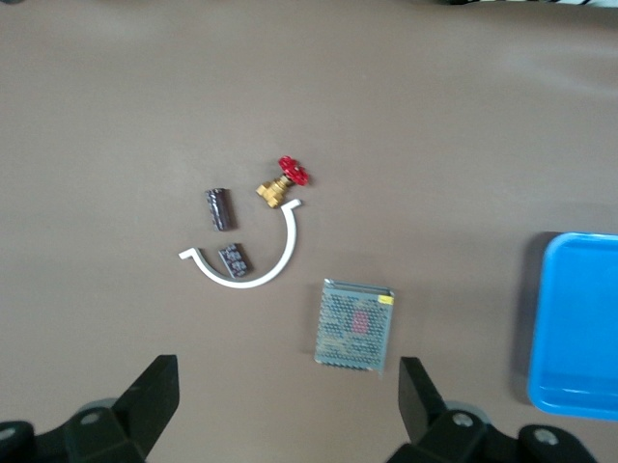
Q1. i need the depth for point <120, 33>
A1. 56.6cm

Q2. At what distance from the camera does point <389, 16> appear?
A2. 53.9cm

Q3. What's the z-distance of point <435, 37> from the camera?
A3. 53.7cm

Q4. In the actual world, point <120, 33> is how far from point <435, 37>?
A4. 47.3cm

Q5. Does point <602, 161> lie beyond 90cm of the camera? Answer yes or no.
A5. no

